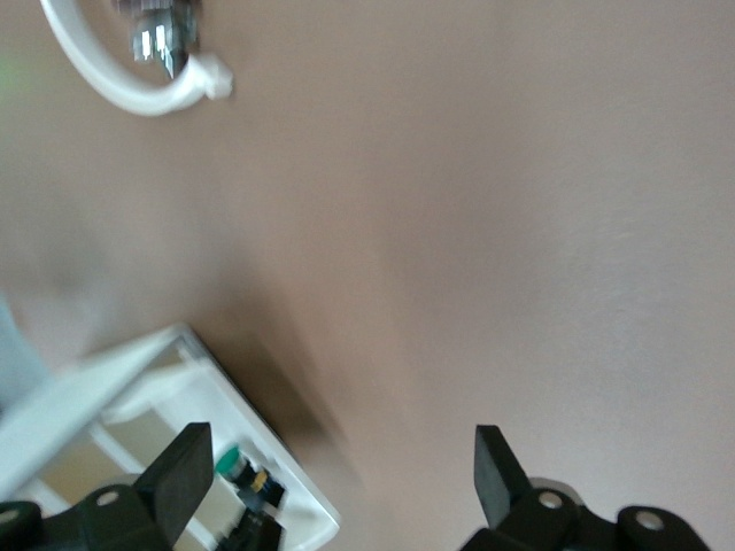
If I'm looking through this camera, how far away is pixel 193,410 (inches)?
22.4 in
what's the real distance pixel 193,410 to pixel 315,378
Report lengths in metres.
0.179 m
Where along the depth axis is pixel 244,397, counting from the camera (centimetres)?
60.3 cm
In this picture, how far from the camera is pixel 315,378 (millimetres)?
520 mm
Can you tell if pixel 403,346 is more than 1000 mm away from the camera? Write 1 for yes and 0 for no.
0
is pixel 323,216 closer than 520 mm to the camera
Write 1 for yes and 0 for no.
1
